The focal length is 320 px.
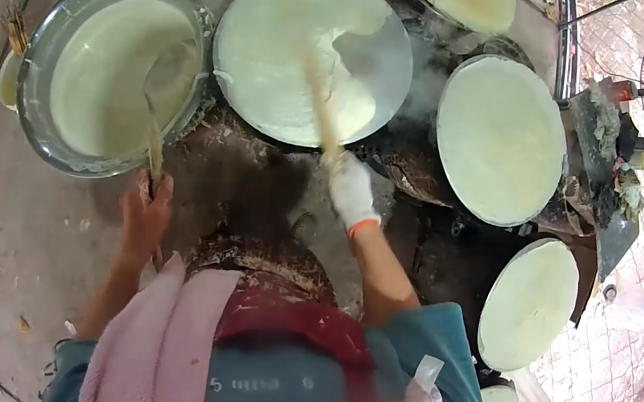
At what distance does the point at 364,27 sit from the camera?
1.889ft

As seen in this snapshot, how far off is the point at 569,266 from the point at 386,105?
661mm

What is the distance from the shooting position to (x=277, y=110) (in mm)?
567

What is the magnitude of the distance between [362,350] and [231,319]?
13.6cm

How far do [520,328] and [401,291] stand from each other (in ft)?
1.731

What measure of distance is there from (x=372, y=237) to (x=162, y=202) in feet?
1.004

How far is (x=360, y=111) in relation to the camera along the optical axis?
22.60 inches

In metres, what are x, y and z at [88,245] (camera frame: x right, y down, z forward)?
(-1.097, 0.193, 1.220)

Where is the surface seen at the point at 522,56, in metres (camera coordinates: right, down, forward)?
(0.847, -0.613, 1.061)

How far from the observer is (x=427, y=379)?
0.227 meters

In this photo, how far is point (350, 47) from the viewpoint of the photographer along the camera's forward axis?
57.3 cm

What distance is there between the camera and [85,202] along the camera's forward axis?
119.7 centimetres

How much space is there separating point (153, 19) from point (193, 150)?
0.668 meters

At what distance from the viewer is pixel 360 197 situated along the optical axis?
1.664 ft

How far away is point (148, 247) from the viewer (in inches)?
14.14

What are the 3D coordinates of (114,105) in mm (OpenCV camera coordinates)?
(-530, -261, 684)

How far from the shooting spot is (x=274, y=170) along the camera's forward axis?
1314 millimetres
